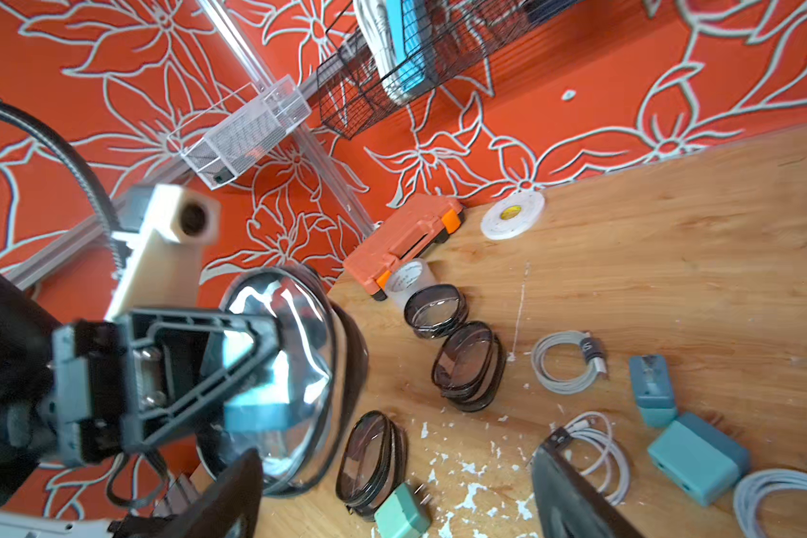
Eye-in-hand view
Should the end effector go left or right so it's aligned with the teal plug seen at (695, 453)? right
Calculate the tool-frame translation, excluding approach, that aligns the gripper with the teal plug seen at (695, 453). right 21.4 centimetres; down 12.2 centimetres
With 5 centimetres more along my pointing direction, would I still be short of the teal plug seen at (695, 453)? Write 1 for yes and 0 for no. 1
